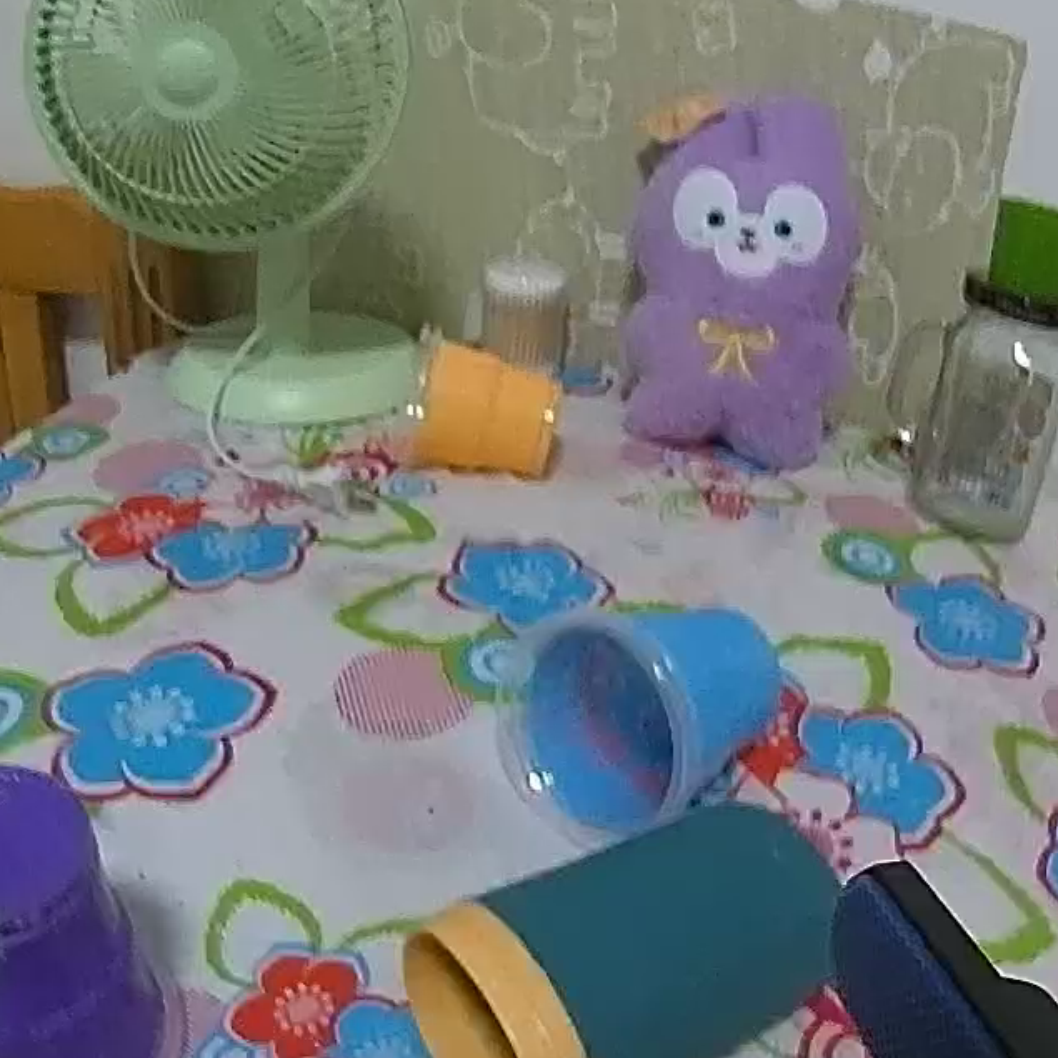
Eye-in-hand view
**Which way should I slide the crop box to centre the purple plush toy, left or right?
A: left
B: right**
B

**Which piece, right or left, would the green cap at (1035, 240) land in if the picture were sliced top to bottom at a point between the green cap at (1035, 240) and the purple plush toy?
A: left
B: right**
B

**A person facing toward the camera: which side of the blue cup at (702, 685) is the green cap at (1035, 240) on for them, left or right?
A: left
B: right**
A

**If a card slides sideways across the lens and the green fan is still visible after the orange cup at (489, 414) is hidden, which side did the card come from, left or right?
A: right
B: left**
A

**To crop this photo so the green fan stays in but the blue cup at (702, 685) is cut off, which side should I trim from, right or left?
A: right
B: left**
A

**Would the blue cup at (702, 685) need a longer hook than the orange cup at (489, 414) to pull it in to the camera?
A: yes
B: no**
B

